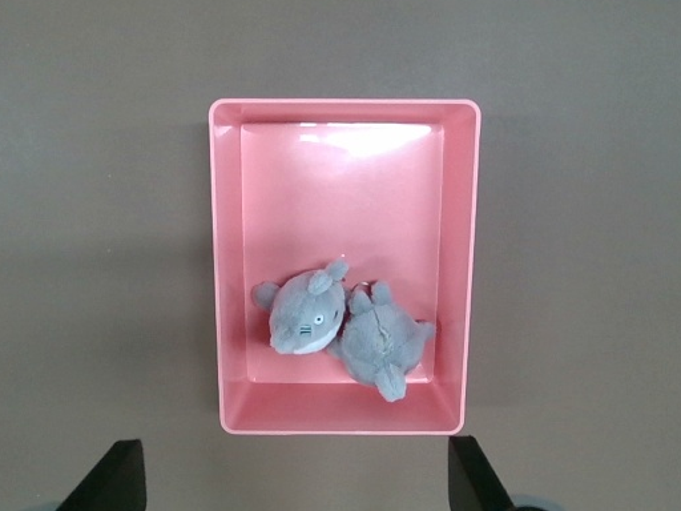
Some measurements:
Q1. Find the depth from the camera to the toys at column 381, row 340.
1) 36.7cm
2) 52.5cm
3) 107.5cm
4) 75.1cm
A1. 2) 52.5cm

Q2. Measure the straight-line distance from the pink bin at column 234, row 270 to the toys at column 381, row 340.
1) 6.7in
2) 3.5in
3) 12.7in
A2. 1) 6.7in

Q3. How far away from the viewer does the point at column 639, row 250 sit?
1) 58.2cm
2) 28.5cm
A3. 1) 58.2cm

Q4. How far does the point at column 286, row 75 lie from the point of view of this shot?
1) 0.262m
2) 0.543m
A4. 2) 0.543m

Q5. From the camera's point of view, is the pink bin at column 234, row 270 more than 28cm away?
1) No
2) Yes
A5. 2) Yes

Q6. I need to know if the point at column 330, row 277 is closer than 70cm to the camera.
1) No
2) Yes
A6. 2) Yes

